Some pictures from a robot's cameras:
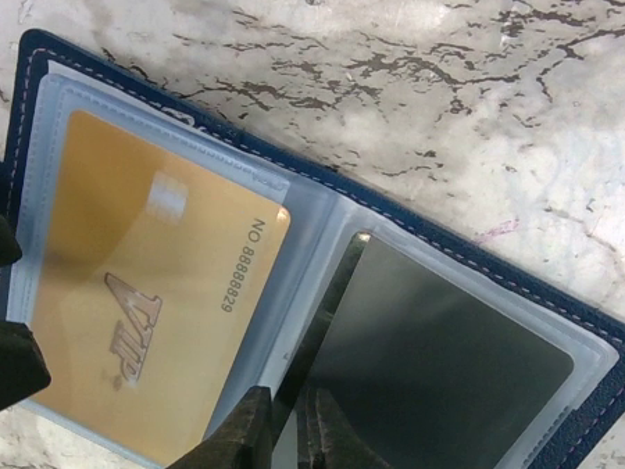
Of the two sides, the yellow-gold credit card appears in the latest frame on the left.
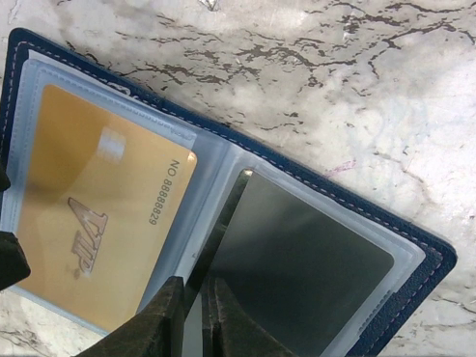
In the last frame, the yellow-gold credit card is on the left.
